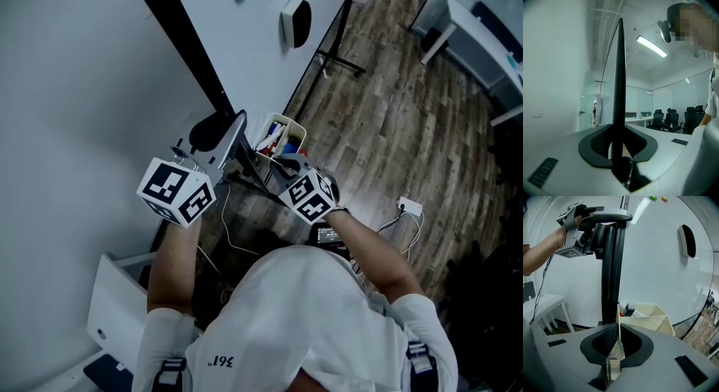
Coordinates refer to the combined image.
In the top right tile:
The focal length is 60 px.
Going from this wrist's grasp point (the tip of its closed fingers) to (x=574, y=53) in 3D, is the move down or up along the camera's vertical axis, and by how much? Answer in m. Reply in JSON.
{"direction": "up", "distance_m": 0.865}

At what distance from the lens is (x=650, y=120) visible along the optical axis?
2326 millimetres

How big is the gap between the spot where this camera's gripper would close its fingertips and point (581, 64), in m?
1.692

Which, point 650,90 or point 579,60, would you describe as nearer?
point 579,60

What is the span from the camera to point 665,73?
237.6 centimetres

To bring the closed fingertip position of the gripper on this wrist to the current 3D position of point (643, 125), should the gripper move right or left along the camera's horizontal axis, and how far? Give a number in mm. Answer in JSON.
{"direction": "right", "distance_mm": 1080}

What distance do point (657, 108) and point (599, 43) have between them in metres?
3.704

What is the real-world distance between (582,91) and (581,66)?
0.705m

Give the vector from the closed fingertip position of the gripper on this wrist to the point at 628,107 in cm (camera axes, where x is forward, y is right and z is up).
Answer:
(246.0, 34.1, -38.6)

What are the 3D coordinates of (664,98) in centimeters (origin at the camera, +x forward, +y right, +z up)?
(245.7, 209.8, -1.8)

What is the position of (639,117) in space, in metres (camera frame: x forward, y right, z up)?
(2.555, 0.859, -0.884)

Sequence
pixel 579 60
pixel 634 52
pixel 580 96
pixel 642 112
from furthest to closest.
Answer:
pixel 642 112
pixel 634 52
pixel 580 96
pixel 579 60

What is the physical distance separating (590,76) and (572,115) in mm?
1491

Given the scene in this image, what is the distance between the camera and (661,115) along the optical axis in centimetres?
200.6

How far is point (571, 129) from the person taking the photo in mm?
884

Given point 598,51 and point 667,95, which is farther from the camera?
point 667,95

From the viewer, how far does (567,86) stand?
0.738 m

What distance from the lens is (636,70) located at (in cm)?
297.6

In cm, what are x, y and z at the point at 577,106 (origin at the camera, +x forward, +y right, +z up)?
(125.2, -110.7, -23.1)

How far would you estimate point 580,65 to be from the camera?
1.121m

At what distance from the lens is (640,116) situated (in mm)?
2633

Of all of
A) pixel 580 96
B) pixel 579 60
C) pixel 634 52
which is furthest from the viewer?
pixel 634 52

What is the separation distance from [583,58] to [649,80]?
10.915 ft

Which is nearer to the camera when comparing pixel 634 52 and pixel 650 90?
pixel 634 52

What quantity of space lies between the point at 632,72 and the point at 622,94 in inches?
124.11

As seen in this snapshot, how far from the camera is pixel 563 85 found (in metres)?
0.617

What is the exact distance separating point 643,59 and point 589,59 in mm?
2338
